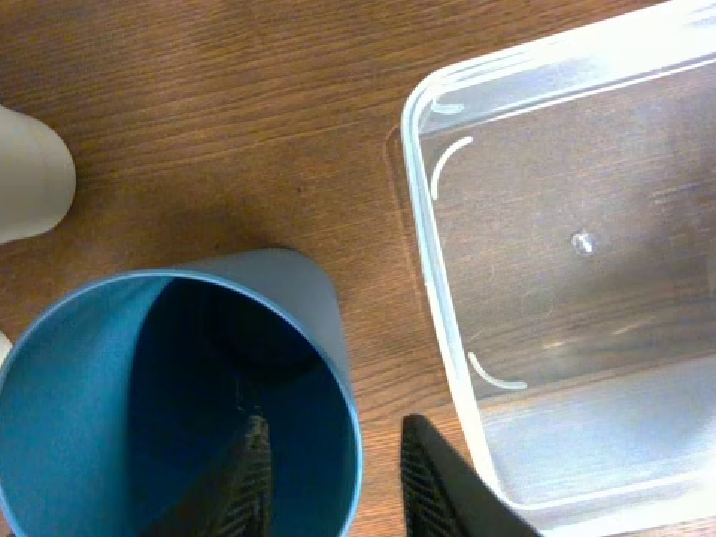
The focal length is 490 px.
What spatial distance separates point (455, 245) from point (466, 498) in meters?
0.22

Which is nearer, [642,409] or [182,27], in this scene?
[182,27]

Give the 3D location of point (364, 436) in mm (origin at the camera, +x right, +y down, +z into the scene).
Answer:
(4, 100, 289)

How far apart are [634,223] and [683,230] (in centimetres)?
2.8

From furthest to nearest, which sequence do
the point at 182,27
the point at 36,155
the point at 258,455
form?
the point at 182,27 > the point at 36,155 > the point at 258,455

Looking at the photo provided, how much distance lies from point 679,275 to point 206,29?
29.5 cm

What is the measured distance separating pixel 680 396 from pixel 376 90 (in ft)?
0.82

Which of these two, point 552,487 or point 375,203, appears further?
point 552,487

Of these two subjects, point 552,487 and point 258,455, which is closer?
point 258,455

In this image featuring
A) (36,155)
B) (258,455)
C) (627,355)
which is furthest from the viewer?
(627,355)

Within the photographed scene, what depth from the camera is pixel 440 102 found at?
0.26m

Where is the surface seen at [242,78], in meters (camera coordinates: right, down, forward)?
(-0.063, -0.103, 0.260)

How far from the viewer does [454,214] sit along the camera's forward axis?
272mm

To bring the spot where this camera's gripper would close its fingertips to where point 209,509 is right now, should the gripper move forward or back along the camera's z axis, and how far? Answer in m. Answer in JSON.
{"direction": "back", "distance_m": 0.035}

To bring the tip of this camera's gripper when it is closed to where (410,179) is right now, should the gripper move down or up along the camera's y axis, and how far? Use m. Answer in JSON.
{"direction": "up", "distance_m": 0.083}

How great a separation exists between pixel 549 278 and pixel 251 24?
215 mm

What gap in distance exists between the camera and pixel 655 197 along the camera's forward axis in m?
0.27

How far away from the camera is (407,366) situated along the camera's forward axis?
0.930 feet

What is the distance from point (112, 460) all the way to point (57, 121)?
0.684ft

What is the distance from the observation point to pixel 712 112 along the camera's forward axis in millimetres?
266

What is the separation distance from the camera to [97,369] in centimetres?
14.7

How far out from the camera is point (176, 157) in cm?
26.6

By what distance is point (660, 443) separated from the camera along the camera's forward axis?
29.2cm

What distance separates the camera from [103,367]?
0.15 m

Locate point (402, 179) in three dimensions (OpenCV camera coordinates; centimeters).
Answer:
(2.4, -4.9, 26.9)

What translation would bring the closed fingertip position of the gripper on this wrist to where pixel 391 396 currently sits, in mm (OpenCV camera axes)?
(24, 41, 191)

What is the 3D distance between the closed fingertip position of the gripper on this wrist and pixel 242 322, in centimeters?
17.8
